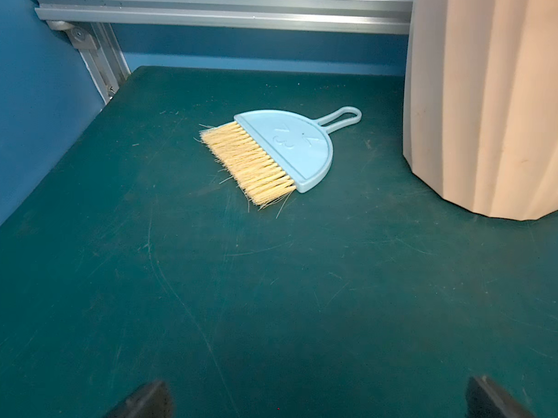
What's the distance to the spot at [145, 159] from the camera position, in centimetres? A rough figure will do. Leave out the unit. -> 29
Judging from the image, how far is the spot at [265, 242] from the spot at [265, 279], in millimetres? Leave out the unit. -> 26
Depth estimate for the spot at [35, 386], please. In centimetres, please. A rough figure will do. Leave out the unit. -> 18
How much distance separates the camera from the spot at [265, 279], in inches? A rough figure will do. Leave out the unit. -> 8
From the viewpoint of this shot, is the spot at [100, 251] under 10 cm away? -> Nope.
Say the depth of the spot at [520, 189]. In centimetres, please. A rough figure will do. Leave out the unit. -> 18
